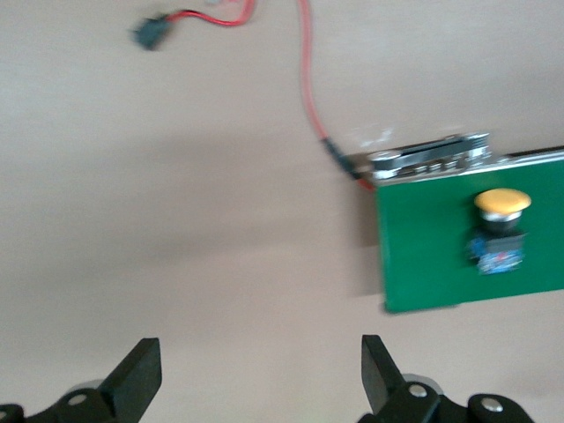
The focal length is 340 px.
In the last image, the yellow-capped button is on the right.
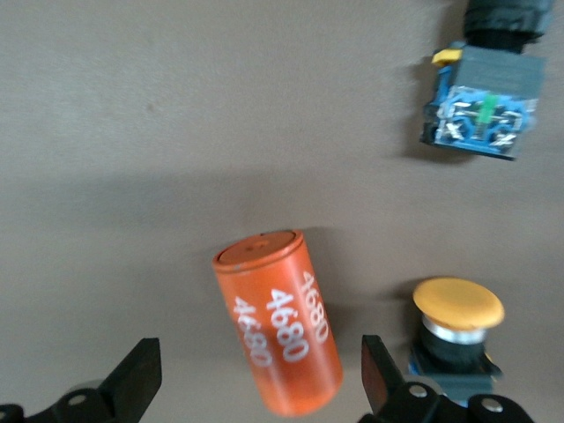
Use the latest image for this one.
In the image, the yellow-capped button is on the right.
